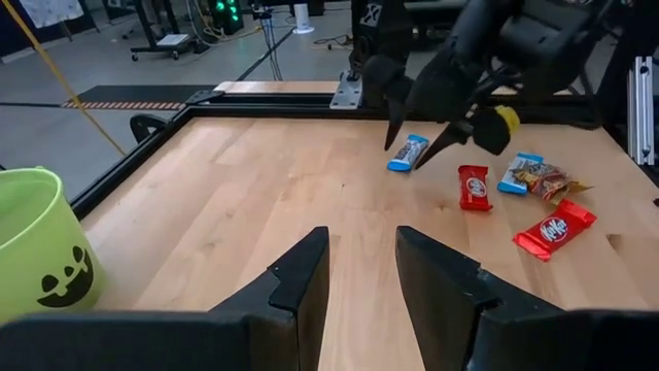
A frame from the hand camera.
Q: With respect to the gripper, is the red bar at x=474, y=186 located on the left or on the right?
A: right
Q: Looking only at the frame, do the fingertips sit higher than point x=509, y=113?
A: no
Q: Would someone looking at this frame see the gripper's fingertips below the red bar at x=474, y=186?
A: yes
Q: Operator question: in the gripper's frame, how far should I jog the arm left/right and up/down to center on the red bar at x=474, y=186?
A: right 0.167 m, down 0.084 m
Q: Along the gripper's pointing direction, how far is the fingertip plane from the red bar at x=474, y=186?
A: about 0.298 m
